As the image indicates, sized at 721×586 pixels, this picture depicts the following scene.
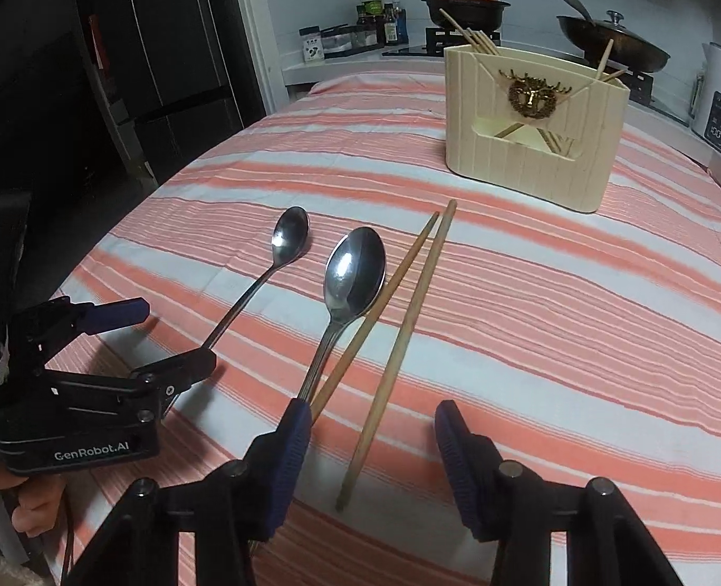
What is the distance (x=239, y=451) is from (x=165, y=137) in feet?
4.627

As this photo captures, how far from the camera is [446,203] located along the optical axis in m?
0.259

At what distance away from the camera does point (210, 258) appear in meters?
0.255

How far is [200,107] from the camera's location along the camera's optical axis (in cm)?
85.3

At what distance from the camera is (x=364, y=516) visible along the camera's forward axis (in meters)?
0.116

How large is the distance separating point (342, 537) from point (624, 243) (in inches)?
11.49

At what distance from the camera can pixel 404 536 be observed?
10.7 cm

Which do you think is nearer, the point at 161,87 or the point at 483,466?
the point at 483,466

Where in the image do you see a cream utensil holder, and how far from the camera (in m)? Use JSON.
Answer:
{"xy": [529, 124], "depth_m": 0.212}

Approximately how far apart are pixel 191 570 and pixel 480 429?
0.535 ft

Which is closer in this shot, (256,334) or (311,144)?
(256,334)

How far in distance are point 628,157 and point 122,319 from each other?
0.596 meters

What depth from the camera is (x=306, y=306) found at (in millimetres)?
203

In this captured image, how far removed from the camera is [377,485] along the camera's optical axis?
0.125 m

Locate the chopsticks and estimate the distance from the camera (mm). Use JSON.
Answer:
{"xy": [419, 294], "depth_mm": 196}

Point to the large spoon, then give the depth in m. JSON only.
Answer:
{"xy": [354, 277], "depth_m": 0.192}

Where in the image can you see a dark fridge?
(165, 61)

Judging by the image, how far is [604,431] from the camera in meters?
0.119

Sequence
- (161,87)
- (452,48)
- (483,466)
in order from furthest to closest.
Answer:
1. (161,87)
2. (452,48)
3. (483,466)

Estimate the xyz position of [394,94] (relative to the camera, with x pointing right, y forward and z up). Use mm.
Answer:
(59, 517, 369)

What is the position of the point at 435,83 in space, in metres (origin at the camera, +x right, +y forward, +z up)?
(0.139, 0.522, 0.412)
